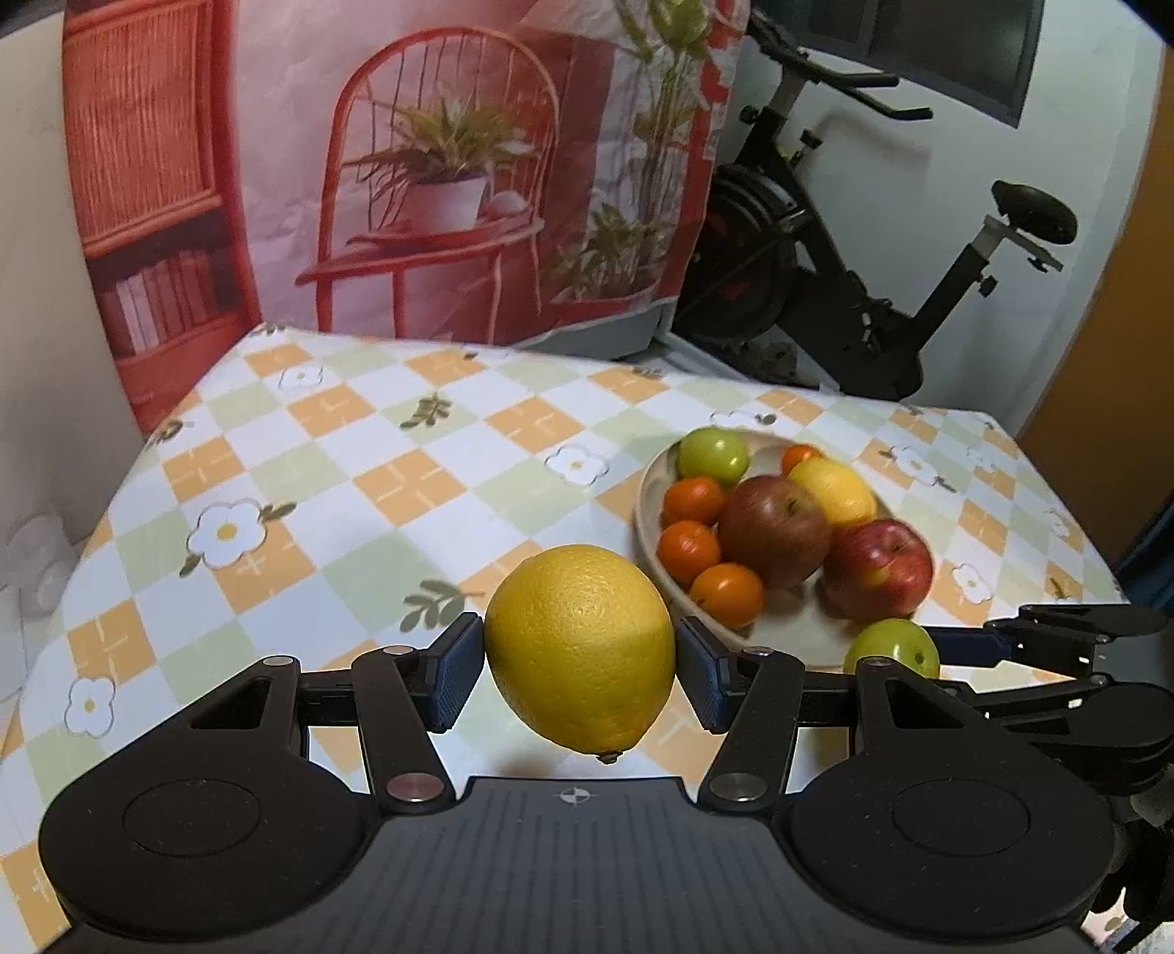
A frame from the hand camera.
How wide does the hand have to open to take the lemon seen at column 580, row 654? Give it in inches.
about 2.1 inches
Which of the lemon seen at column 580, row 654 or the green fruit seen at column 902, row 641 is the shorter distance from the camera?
the lemon
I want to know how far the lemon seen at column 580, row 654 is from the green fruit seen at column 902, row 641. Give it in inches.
about 6.5 inches
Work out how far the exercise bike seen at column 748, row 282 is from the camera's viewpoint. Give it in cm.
about 129.8 centimeters
